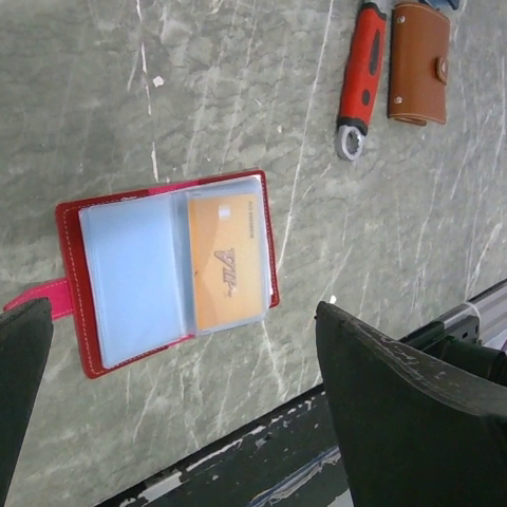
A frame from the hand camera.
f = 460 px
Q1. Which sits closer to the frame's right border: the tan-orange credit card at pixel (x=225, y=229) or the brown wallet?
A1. The brown wallet

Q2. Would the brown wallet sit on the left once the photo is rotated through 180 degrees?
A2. Yes

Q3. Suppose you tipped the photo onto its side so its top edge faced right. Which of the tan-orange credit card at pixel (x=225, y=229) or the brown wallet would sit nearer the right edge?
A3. The brown wallet

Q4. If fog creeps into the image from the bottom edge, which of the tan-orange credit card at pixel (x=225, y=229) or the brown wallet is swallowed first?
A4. The tan-orange credit card

